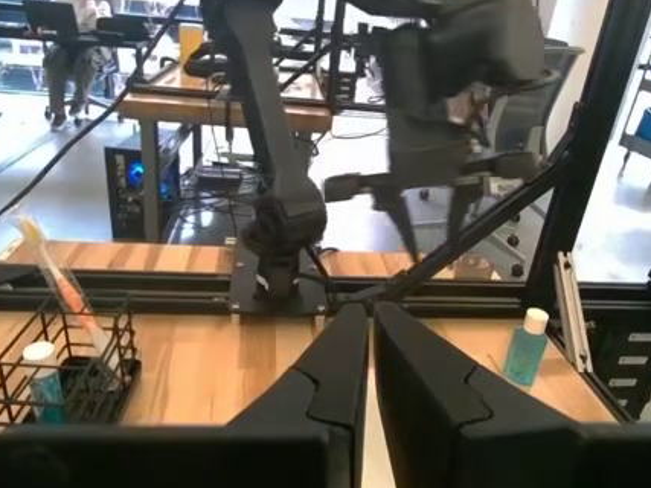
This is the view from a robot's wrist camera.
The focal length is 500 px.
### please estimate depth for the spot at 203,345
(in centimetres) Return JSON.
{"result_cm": 58.1}

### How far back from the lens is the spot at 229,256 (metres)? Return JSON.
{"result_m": 0.759}

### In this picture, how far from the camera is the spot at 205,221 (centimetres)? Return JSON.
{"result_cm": 250.3}

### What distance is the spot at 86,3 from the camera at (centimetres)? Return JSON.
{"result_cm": 344.2}

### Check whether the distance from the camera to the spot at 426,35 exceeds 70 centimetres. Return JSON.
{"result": false}

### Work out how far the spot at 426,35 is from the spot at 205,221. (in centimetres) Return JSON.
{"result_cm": 221.8}

